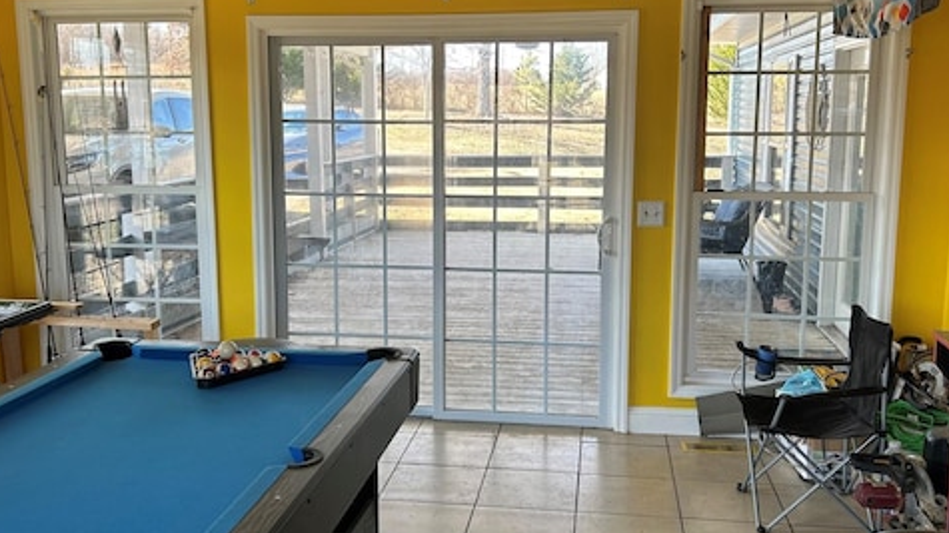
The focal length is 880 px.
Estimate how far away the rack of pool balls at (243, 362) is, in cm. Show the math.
Endpoints: (192, 379), (284, 354)
True size ≈ 32.8 cm
Size in the image = √((284 − 192)² + (379 − 354)²) = 95 px
Distance = focal length × true size ÷ size in the image = 880 × 32.8 ÷ 95 = 303.8 cm
